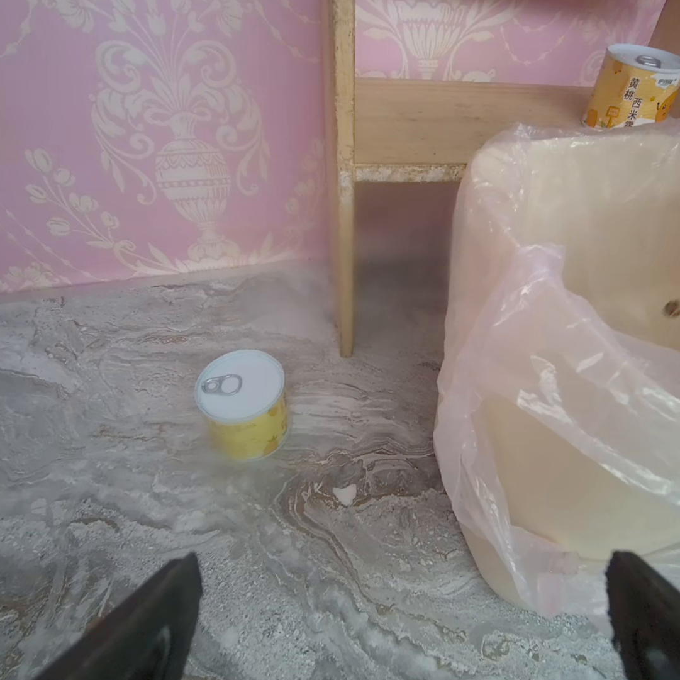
Prompt: What's the horizontal offset of the lid near (x=238, y=387) from the tool tip in this view?
Response: 5.7 in to the left

Prompt: What is the projected distance from the fingertips to the lid near (x=238, y=387) along the approach direction?
Response: 9.8 in

